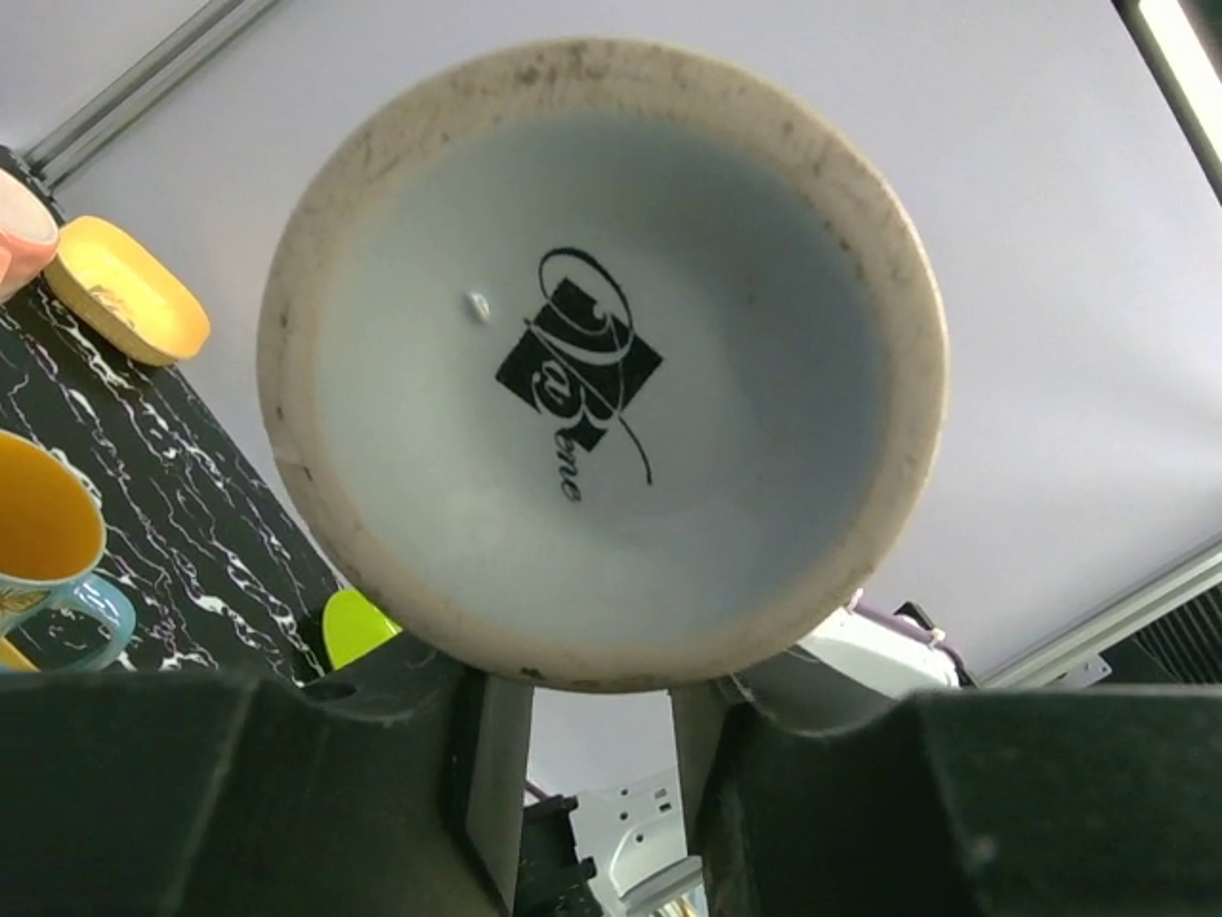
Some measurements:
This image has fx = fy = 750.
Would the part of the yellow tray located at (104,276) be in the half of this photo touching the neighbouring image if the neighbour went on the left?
yes

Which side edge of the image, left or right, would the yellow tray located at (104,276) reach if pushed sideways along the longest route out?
right

